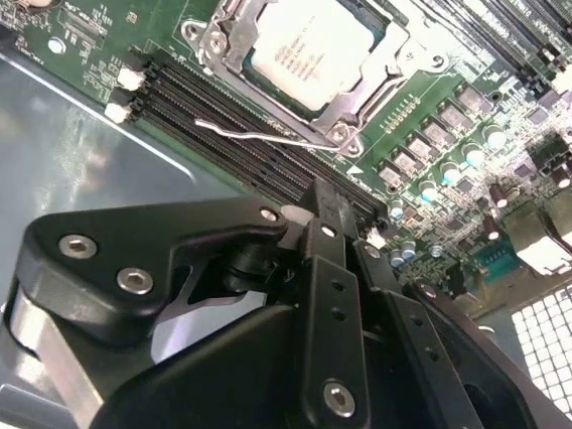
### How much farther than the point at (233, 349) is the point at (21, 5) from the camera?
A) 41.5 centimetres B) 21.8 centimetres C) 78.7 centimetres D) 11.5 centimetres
D

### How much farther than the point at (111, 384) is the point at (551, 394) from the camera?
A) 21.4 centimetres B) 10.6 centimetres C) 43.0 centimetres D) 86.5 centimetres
B

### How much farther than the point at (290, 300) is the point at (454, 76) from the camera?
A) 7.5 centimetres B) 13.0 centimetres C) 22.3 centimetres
A

